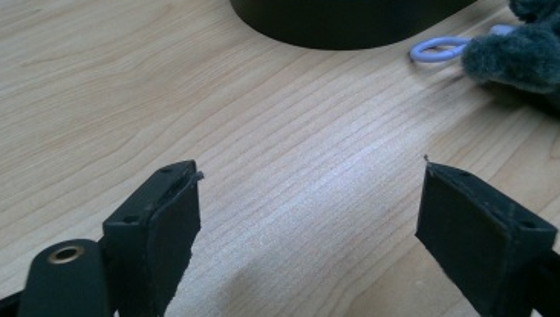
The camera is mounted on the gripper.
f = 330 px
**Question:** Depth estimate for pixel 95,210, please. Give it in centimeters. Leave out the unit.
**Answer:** 13.8

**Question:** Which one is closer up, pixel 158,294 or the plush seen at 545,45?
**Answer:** pixel 158,294

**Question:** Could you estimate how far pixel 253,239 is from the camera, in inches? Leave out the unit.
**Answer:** 5.0

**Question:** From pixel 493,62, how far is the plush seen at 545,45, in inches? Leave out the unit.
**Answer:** 0.8

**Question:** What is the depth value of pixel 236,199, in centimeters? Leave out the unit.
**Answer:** 13.8

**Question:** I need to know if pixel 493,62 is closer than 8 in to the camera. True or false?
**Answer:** true

